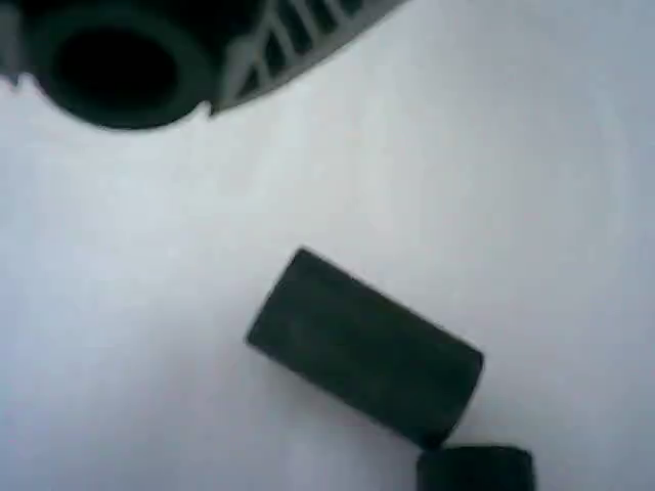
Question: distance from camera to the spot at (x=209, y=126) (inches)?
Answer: 7.0 inches

